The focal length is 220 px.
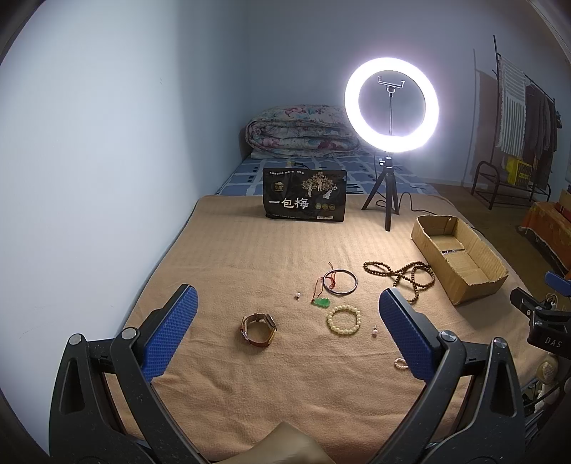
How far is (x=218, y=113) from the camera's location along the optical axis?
0.864 metres

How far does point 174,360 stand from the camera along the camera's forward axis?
0.890 ft

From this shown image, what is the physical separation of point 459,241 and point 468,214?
48.45 inches

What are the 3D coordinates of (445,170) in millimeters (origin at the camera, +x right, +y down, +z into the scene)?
(1614, -558, 1753)

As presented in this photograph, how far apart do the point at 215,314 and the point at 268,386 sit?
164 mm

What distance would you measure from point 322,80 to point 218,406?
1.839m

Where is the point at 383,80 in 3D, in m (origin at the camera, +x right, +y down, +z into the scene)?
(0.248, -0.371, 0.431)

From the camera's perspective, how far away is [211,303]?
1.239 ft

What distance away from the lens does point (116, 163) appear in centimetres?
33.0

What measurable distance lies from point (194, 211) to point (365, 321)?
0.602 meters

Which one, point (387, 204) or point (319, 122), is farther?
point (319, 122)

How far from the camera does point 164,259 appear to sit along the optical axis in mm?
480

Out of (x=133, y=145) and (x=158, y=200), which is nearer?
(x=133, y=145)

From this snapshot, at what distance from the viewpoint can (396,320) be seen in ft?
0.282

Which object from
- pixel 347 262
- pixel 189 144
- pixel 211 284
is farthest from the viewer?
pixel 189 144

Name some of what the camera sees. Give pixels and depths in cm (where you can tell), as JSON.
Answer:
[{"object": "brown bead necklace", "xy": [406, 273]}, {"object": "dark bangle", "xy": [340, 281]}, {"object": "folded quilt", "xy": [303, 131], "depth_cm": 122.5}, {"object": "brown watch", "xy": [257, 329], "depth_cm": 33.5}, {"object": "tan blanket", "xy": [250, 257], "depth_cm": 49.6}, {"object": "cream bead bracelet", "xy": [343, 319]}]

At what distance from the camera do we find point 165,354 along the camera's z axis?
2.74 inches

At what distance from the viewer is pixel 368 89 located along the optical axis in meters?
0.456
